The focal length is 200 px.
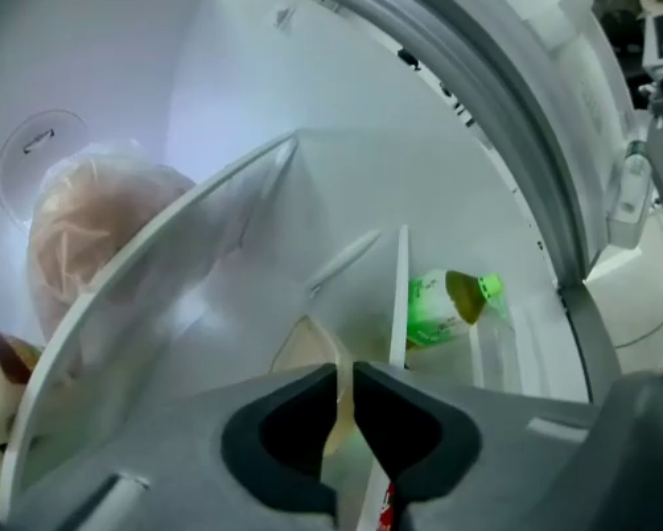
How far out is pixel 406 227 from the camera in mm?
274

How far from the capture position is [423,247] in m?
0.297

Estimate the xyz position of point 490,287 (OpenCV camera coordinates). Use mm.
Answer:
(210, 28, 217)

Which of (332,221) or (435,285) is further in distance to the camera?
(332,221)

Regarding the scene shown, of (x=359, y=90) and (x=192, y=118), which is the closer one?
(x=359, y=90)

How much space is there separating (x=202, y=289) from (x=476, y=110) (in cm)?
47.6

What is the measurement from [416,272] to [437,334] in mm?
115

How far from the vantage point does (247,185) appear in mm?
223

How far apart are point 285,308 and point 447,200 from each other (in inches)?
14.12

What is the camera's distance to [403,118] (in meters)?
0.182

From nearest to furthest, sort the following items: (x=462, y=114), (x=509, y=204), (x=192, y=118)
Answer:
(x=462, y=114), (x=509, y=204), (x=192, y=118)

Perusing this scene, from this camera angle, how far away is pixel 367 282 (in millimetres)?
381

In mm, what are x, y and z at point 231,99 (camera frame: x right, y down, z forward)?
(-133, -215, 204)

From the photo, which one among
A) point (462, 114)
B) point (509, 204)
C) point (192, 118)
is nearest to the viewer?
point (462, 114)

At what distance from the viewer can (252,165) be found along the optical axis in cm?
19.4

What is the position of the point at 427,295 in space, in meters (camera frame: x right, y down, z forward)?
(0.132, 0.041, 0.256)

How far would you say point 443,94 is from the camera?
0.500 feet

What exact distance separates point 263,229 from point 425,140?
0.295 metres

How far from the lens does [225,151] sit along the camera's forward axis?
10.28 inches

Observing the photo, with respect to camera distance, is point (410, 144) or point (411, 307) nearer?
point (410, 144)

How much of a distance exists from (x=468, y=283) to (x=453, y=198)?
0.118 metres

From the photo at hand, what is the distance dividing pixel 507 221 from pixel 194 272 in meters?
0.440

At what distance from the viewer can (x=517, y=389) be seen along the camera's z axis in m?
0.215
